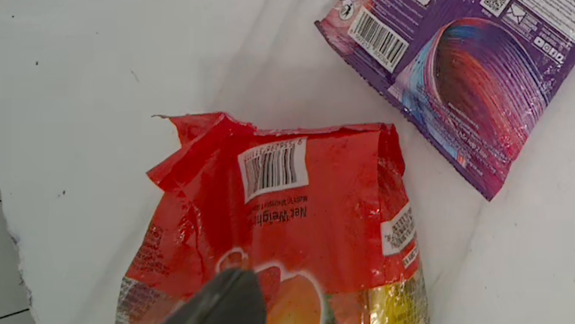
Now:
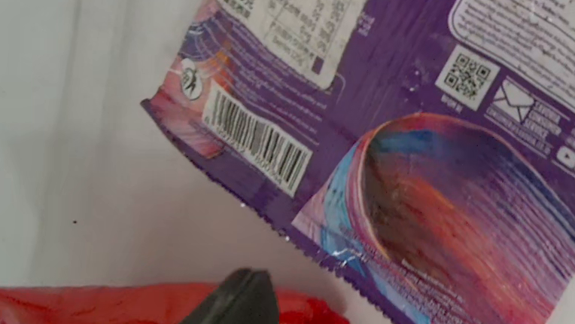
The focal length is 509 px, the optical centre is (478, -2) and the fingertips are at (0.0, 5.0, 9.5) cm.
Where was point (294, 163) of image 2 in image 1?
[397, 51]
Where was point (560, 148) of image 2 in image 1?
[536, 37]
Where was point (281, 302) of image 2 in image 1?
[378, 125]
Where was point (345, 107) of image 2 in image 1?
[433, 14]
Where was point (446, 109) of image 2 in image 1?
[483, 15]
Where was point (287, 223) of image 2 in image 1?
[385, 89]
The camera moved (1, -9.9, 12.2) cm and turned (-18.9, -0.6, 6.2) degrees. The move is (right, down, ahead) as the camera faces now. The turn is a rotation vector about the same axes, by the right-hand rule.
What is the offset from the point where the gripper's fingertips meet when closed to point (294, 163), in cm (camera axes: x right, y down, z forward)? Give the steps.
Match in image 1: (397, 51)
Lens distortion: small
Without the rotation = (397, 51) rotated by (18.9, 0.6, -6.2) degrees = (398, -110)
Disparity in y = -110 - 163 = -273 px
Pixels from centre = -110 - (-2) = -108 px
Depth = (focal length * move down - pixels from centre * move ahead) / disparity = (509 * (-9.9) - (-108) * 12.2) / (-273) = (-5039.1 - (-1317.6)) / (-273) = -3721.5 / (-273) = 13.6 cm
Right of the camera: about -4.9 cm
Down from the camera: about 4.2 cm
From the fingertips = (right, down, depth) - fingertips = (-4.9, 4.2, 13.6) - (0.0, 5.0, 9.5) = (-4.9, -0.8, 4.1) cm
Between the fingers? no
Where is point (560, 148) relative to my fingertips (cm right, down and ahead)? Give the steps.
Match in image 1: (536, 37)
Lens distortion: small
Without the rotation = (536, 37) rotated by (18.9, 0.6, -6.2) degrees = (538, -141)
Disparity in y = -141 - 148 = -289 px
Pixels from centre = -141 - (-2) = -139 px
Depth = (focal length * move down - pixels from centre * move ahead) / disparity = (509 * (-9.9) - (-139) * 12.2) / (-289) = (-5039.1 - (-1695.8)) / (-289) = -3343.3 / (-289) = 11.6 cm
Right of the camera: about 1.9 cm
Down from the camera: about 3.2 cm
From the fingertips = (right, down, depth) - fingertips = (1.9, 3.2, 11.6) - (0.0, 5.0, 9.5) = (1.9, -1.8, 2.1) cm
Between the fingers? no
